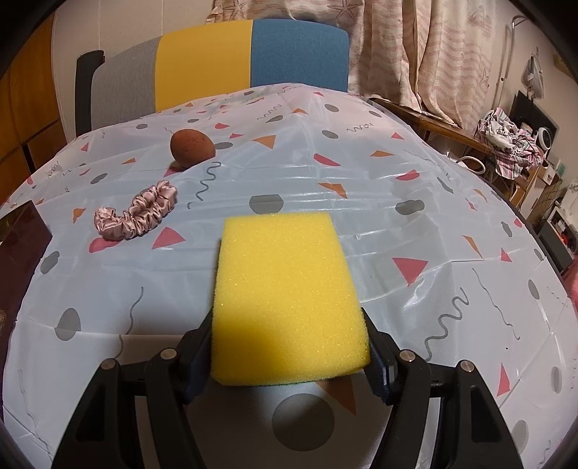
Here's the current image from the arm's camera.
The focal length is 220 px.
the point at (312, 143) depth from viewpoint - 0.29 metres
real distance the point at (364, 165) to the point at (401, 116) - 0.63 metres
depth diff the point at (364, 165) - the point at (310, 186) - 0.04 metres
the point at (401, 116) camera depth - 0.64 metres
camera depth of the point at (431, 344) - 0.11 metres
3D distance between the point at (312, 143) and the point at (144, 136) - 0.39 metres
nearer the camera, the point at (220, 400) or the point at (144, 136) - the point at (220, 400)
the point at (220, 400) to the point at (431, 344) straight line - 0.13 metres
